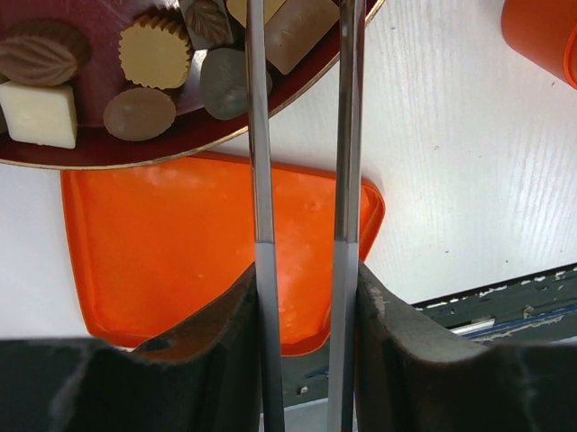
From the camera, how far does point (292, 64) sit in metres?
0.173

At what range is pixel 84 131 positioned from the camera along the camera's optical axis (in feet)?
0.648

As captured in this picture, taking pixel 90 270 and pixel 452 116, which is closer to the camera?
pixel 452 116

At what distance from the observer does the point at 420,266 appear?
297mm

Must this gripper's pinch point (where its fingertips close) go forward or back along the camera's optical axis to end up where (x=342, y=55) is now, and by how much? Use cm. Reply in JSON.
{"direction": "back", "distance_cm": 3.8}

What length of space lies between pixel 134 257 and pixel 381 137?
0.581ft

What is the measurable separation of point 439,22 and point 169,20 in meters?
0.124

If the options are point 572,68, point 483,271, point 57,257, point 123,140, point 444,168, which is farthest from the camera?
point 483,271

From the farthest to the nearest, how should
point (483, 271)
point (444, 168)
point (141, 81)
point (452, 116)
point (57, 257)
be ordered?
point (483, 271) > point (57, 257) > point (444, 168) > point (452, 116) > point (141, 81)

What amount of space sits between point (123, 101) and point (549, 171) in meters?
0.255

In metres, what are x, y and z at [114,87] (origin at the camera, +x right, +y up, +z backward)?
(-0.082, 0.061, -0.189)

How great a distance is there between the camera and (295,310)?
311mm

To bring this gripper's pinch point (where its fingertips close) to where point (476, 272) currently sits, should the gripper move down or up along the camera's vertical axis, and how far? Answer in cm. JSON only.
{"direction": "down", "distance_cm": 2.7}

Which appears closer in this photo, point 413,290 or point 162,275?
point 162,275

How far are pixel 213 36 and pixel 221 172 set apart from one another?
2.98 inches

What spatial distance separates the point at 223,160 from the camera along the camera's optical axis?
0.214m

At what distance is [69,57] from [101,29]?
0.73 inches

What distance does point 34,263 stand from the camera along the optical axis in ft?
0.875

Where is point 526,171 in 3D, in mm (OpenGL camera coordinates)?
(156, 29, -244)

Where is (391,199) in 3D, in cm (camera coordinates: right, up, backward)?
(6.8, 1.1, -25.2)

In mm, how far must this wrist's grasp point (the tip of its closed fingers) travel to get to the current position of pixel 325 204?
99

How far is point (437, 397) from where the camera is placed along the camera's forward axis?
0.159 feet

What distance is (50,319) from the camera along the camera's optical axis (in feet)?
1.000

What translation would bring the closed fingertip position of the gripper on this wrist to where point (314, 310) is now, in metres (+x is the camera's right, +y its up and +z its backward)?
(0.013, -0.057, -0.165)

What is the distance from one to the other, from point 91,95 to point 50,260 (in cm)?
13.1

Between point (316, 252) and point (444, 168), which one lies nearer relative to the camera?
point (444, 168)

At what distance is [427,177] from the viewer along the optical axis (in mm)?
242
